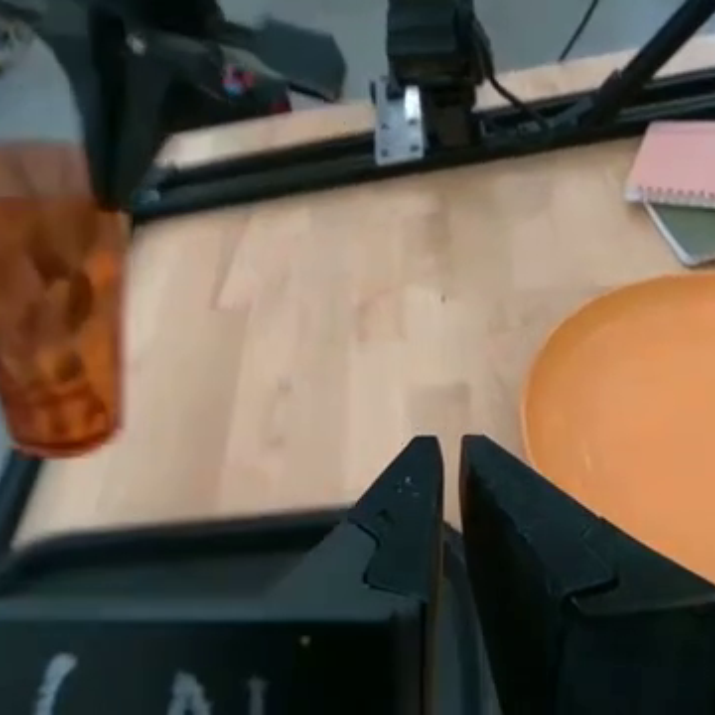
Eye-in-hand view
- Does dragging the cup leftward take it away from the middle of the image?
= yes
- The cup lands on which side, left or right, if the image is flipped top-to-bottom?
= left
